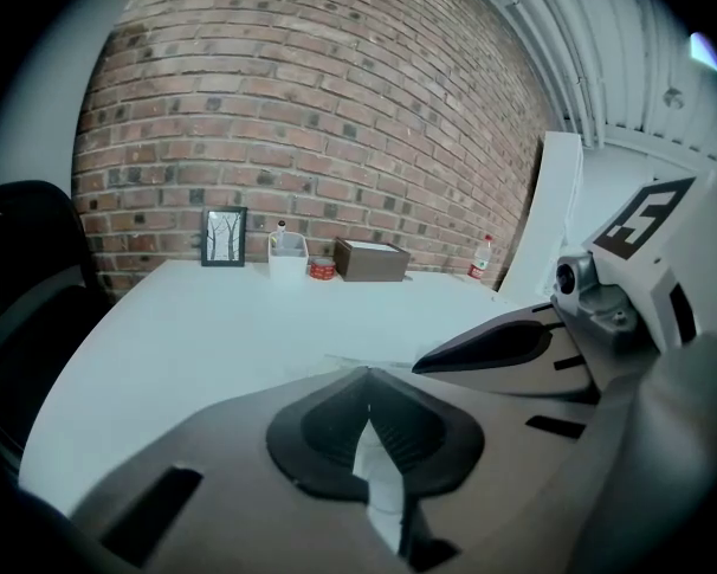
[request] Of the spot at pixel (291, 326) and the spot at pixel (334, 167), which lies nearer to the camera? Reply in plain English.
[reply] Checking the spot at pixel (291, 326) against the spot at pixel (334, 167), the one with less depth is the spot at pixel (291, 326).
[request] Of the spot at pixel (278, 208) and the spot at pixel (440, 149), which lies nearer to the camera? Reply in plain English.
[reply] Checking the spot at pixel (278, 208) against the spot at pixel (440, 149), the one with less depth is the spot at pixel (278, 208).
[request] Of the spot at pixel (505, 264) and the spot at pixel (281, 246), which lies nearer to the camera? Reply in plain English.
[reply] Checking the spot at pixel (505, 264) against the spot at pixel (281, 246), the one with less depth is the spot at pixel (281, 246).
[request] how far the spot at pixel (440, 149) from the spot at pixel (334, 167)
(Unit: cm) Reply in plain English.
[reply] The segment joining the spot at pixel (440, 149) and the spot at pixel (334, 167) has a length of 41.5 centimetres.
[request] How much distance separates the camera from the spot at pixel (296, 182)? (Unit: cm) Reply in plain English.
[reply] Measured from the camera, the spot at pixel (296, 182) is 41.6 centimetres away.
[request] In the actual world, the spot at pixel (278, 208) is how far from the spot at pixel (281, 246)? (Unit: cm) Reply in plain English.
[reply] The real-world distance between the spot at pixel (278, 208) and the spot at pixel (281, 246) is approximately 10.7 centimetres.
